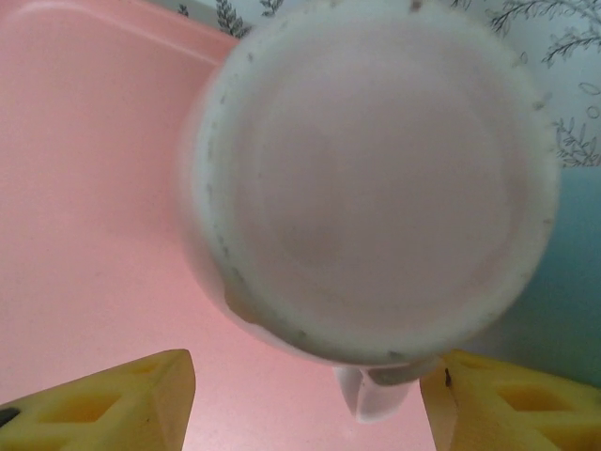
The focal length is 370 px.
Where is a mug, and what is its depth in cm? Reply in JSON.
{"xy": [376, 179], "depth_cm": 5.4}
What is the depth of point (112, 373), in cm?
7.6
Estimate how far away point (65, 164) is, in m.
0.139
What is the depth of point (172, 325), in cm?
14.6
